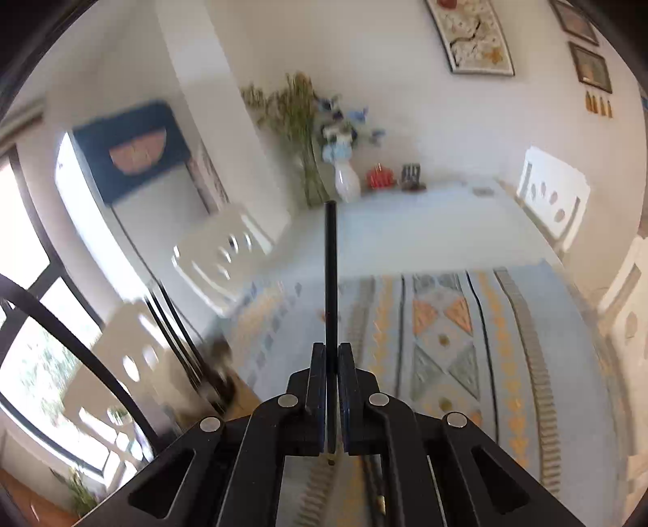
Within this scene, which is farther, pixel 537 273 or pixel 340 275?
pixel 340 275

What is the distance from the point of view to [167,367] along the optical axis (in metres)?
0.220

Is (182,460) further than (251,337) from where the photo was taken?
No

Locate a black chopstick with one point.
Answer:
(331,264)

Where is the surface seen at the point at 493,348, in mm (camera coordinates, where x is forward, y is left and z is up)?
(281, -230, -84)

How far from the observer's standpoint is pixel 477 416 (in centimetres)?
22.5

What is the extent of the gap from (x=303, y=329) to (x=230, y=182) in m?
0.721

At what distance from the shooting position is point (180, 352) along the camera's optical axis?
0.227 m

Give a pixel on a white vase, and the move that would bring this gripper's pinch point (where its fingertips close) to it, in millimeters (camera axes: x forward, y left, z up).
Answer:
[346,185], offset (712, -74, 402)

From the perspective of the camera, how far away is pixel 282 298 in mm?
531

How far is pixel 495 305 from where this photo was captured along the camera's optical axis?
0.328m

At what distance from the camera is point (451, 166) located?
0.766 metres

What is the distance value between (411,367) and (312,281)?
30.6 centimetres

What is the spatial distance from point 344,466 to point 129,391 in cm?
49.8

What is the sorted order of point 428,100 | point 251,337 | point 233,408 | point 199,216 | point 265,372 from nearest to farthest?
1. point 233,408
2. point 265,372
3. point 251,337
4. point 428,100
5. point 199,216

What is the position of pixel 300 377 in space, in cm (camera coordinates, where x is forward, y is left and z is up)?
(9.3, 1.0, -3.5)

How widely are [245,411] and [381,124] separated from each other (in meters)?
0.907

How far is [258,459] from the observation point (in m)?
0.049

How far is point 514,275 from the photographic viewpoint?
0.365 metres
